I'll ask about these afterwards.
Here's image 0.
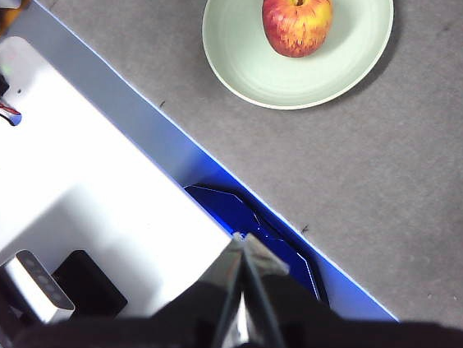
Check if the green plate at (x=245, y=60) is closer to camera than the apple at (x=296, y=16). nope
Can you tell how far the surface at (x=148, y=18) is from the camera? 46.9 cm or so.
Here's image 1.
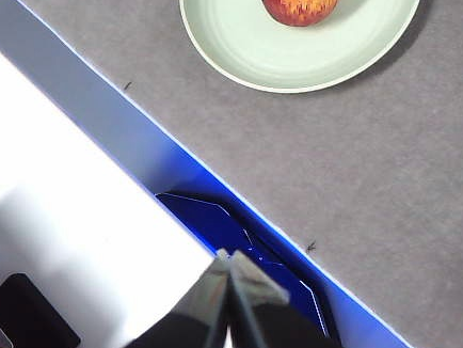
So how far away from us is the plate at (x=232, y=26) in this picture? The camera is 43.2 cm from the plate at (x=232, y=26).
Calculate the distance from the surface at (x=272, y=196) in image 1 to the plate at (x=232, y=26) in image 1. About 15.8 cm, straight-line.
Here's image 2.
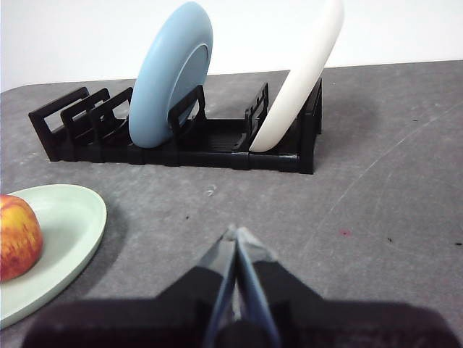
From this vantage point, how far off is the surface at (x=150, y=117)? 38.2 cm from the camera.
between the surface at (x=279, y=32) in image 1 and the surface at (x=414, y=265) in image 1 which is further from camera The surface at (x=279, y=32) in image 1, I'd say.
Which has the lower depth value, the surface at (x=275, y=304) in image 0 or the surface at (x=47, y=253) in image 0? The surface at (x=275, y=304) in image 0, it seems.
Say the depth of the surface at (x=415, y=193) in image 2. I'd say 33.7 cm.
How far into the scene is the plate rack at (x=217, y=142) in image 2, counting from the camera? The plate rack at (x=217, y=142) in image 2 sits about 48.3 cm away.
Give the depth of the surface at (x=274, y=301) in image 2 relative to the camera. I'd estimate 7.7 cm.
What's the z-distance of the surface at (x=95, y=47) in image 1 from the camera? The surface at (x=95, y=47) in image 1 sits about 45.9 cm away.
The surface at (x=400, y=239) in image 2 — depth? 28.8 cm or so.
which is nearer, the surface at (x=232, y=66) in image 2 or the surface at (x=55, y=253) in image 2 Closer: the surface at (x=55, y=253) in image 2
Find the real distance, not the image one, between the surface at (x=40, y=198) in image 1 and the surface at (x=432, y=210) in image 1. Around 33.6 cm, point to point.
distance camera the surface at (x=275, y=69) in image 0 Somewhere near 41.3 cm.
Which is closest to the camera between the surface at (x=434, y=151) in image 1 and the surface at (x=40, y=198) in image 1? The closer one is the surface at (x=434, y=151) in image 1.
